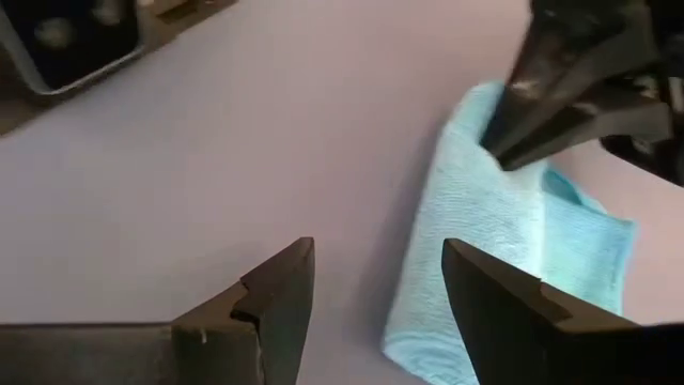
How much left-right adjustment before the fingers are lined up with the towel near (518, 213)? Roughly is fine.
=> right: 3 inches
How far is it, along the gripper's heading, from the fingertips to the towel? Roughly is fine.
=> about 3 inches
